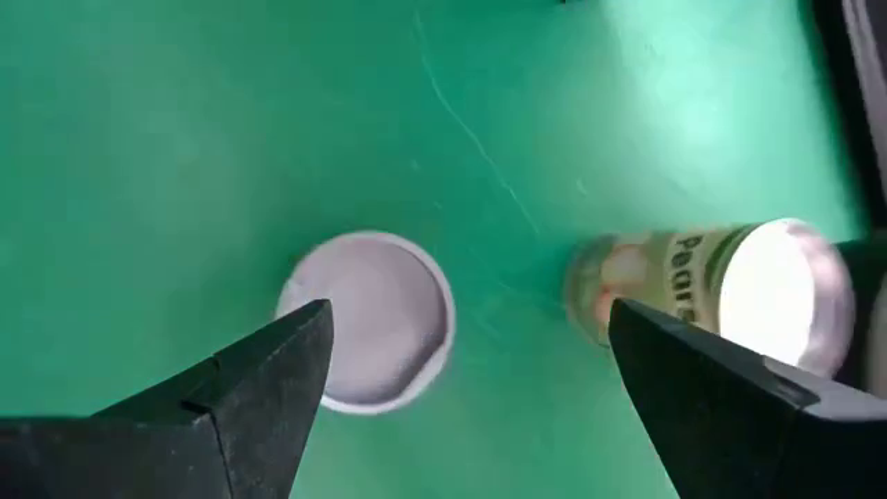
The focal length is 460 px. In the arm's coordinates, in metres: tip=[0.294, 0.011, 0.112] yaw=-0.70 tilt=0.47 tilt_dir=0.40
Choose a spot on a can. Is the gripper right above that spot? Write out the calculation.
Can: pixel (750, 279)
Spot straight below the gripper: (431, 308)
Gap right in the image ≈ 0.118 m
Gap up in the image ≈ 0.012 m
Image right, in the arm's axes = (cos(yaw), sin(yaw)) = (cos(-0.70), sin(-0.70)) = (0.765, -0.644)
Image up, in the arm's axes = (-sin(yaw), cos(yaw)) = (0.644, 0.765)
Move = gap right × image right + gap up × image up = 0.118 × (0.765, -0.644) + 0.012 × (0.644, 0.765) = (0.098, -0.067) m
New position = tip + move = (0.294, 0.011) + (0.098, -0.067) = (0.392, -0.056) m
Length of the move = √(0.098² + (-0.067)²) = 0.119 m
Lined up (within 0.02 m)? 0.119 ≥ 0.02, so no
